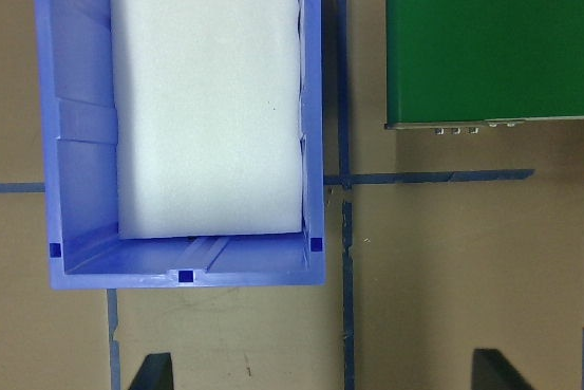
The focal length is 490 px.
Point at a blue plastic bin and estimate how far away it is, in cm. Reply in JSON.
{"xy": [89, 255], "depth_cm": 39.5}
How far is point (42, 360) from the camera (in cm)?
50.8
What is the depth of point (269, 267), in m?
0.363
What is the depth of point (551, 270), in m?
0.482
